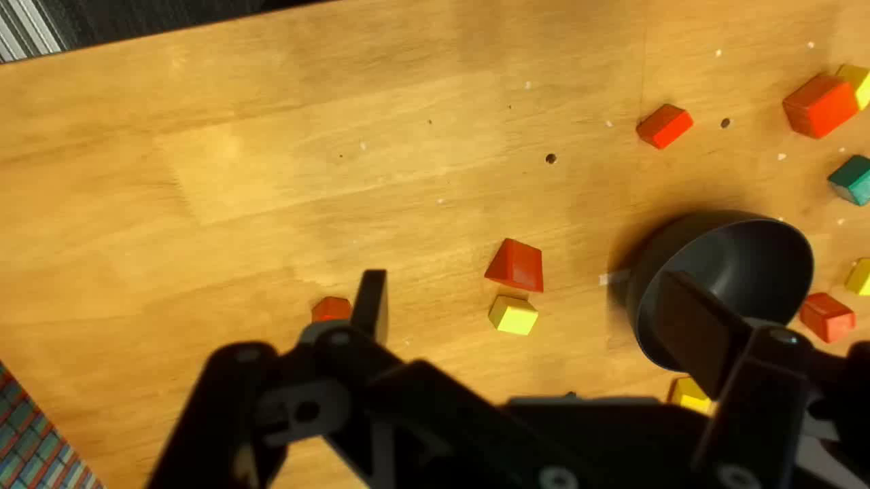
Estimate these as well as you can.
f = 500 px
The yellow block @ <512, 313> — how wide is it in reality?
0.045 m
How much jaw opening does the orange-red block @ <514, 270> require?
0.046 m
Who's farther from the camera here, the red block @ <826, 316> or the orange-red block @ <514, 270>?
The red block
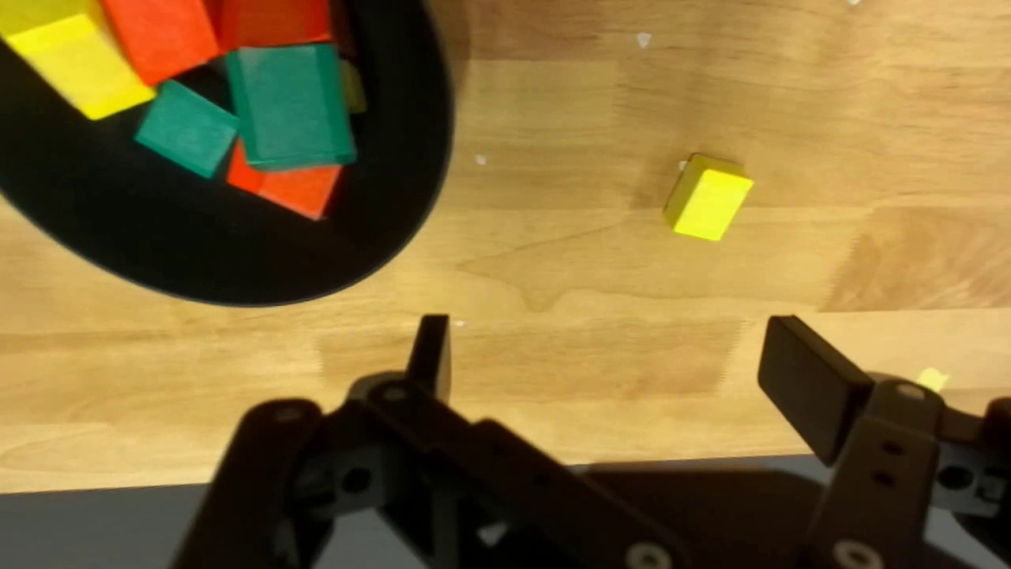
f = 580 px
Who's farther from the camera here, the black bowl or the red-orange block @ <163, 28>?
The black bowl
